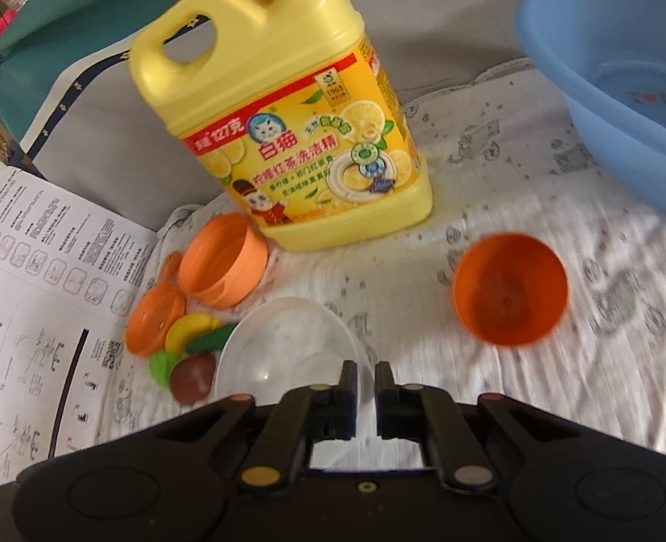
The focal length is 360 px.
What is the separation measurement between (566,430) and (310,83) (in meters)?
0.197

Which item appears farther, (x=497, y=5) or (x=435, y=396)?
(x=497, y=5)

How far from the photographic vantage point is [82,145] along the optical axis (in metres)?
0.445

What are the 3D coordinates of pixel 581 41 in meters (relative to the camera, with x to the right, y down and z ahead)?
(0.214, -0.210, 0.217)

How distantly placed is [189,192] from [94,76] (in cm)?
22.8

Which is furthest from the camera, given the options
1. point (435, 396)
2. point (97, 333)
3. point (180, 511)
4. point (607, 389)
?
point (97, 333)

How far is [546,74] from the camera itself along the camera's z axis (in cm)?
16.0

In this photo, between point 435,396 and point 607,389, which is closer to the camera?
point 435,396

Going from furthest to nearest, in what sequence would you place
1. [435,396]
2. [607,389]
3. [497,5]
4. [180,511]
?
[497,5]
[607,389]
[435,396]
[180,511]

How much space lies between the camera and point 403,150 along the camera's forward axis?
230mm

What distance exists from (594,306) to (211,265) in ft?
1.133

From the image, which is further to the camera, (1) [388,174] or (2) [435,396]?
(1) [388,174]

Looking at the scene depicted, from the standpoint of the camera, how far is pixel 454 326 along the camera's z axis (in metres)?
0.216

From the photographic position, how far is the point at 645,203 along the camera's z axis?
0.587 feet

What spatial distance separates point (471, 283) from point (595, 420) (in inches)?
4.29

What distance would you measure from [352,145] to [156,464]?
0.205 m

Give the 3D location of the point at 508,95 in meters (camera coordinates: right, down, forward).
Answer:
(0.150, -0.157, 0.266)

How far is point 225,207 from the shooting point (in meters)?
0.415

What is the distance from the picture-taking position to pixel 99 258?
0.504 m

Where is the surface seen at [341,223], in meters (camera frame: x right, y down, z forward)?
(0.006, -0.036, 0.272)

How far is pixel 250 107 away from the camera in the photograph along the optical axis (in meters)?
0.199

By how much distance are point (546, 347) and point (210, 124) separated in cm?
24.9

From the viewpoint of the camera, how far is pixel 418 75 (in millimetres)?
307
